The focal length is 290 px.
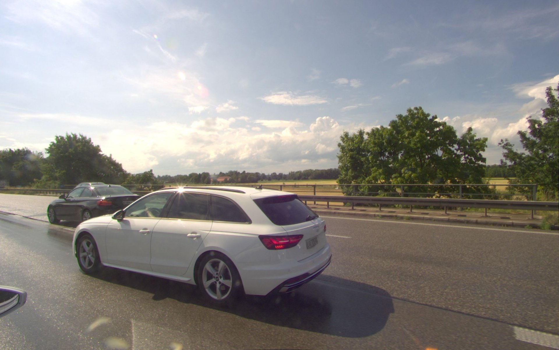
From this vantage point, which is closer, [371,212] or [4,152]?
[371,212]

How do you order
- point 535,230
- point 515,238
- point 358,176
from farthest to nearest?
1. point 358,176
2. point 535,230
3. point 515,238

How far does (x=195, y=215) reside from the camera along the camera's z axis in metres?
4.32

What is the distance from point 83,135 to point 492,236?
175 feet

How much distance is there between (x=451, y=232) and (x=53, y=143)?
5394 centimetres

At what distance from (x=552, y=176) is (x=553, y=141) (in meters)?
2.66

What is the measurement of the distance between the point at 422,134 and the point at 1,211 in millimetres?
24647

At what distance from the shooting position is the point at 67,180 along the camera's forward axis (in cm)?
4526

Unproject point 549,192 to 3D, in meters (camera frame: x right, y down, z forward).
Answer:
(14.00, 0.58, 14.87)

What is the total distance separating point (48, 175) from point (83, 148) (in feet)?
41.5

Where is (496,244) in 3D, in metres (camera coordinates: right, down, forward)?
(5.14, 1.45, 6.77)

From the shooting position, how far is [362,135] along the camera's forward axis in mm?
21629

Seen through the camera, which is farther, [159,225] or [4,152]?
[4,152]

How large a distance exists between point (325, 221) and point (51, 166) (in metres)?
61.6

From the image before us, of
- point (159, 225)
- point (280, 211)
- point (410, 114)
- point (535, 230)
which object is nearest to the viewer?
point (280, 211)

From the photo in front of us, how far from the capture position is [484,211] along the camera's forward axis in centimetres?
1260

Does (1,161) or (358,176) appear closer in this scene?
(358,176)

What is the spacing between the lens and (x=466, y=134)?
65.8 ft

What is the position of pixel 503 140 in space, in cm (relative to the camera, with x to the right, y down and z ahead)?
(1359, -234, 1737)

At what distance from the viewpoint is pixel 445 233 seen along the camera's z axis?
8231mm

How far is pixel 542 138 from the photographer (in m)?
15.5

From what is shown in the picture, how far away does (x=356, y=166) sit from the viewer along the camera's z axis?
21116 millimetres

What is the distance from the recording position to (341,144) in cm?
2290
